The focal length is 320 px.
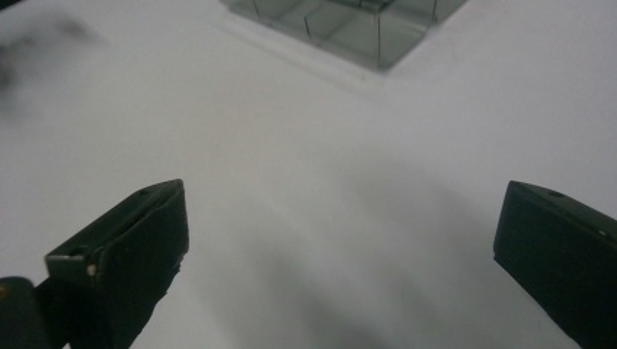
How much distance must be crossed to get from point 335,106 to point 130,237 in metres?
0.15

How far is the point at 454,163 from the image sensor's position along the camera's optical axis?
16.0 cm

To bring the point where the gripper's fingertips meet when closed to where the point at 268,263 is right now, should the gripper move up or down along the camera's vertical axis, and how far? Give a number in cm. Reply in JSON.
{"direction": "down", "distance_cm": 3.6}

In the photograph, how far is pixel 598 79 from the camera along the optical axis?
17.3cm

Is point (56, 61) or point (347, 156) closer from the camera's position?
point (347, 156)

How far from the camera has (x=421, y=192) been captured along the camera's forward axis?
6.10 inches

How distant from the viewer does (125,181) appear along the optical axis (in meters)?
0.20

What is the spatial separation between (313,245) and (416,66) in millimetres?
136

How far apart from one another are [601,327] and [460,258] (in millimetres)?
75

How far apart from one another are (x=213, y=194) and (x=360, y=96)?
0.11 m

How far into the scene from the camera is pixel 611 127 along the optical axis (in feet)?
0.51

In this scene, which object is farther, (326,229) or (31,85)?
(31,85)

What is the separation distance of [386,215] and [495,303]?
0.181ft

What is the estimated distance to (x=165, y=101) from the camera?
234mm

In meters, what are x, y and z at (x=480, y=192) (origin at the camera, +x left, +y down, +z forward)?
(-0.082, 0.009, 0.149)

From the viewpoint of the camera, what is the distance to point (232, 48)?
257mm

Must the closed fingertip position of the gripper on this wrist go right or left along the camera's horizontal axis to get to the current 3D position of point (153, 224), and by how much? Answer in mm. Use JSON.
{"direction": "left", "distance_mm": 44}

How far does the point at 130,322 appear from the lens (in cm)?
6.3

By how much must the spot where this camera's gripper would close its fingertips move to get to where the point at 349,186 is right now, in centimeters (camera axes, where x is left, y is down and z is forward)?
(-1.3, 0.0, 5.2)

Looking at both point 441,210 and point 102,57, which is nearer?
point 441,210

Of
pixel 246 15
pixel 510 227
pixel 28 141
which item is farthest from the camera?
pixel 246 15

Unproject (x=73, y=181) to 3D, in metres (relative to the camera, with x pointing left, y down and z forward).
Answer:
(0.153, 0.004, 0.204)

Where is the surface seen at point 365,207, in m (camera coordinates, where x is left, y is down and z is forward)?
(-0.029, 0.016, 0.156)

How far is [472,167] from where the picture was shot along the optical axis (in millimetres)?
157

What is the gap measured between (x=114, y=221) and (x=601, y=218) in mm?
103

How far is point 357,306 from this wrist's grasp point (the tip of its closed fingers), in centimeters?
5.3

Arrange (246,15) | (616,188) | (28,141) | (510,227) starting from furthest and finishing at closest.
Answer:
1. (246,15)
2. (28,141)
3. (616,188)
4. (510,227)
